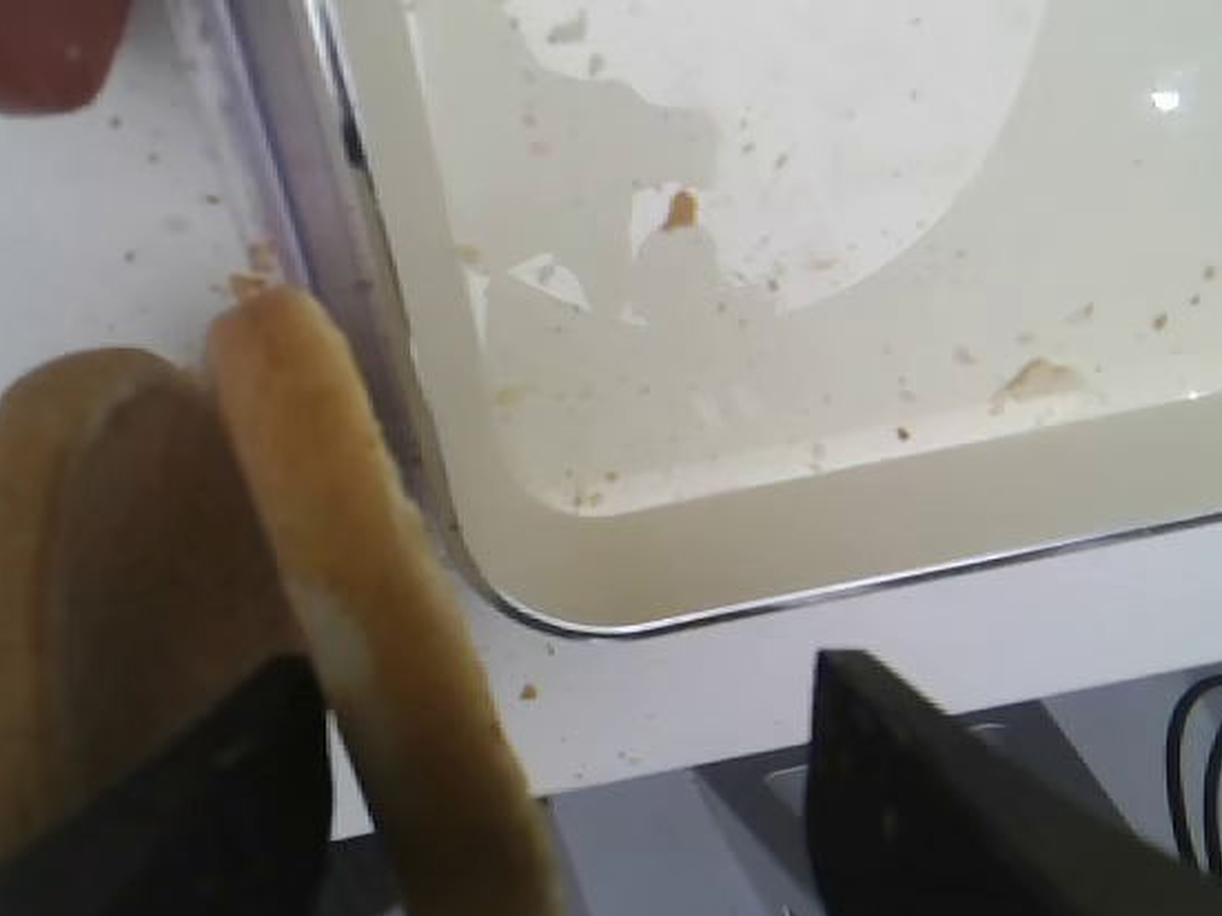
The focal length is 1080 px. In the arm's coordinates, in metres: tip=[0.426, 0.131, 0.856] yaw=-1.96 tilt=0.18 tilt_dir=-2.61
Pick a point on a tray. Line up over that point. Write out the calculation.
Tray: at (741, 582)
Going straight down, the gripper lands at: (501, 438)
Offset right in the picture ≈ 0.039 m
Offset up in the picture ≈ -0.022 m
Picture right, in the arm's axes = (cos(yaw), sin(yaw)) = (cos(-1.96), sin(-1.96)) = (-0.379, -0.925)
Picture up, in the arm's axes = (-sin(yaw), cos(yaw)) = (0.925, -0.379)
Move = offset right × picture right + offset up × picture up = 0.039 × (-0.379, -0.925) + (-0.022) × (0.925, -0.379) = (-0.035, -0.028) m
Goal = tip + move = (0.426, 0.131) + (-0.035, -0.028) = (0.391, 0.103) m
Length of the move = √((-0.035)² + (-0.028)²) = 0.045 m
Lined up already (within 0.02 m)? 0.045 ≥ 0.02, so no
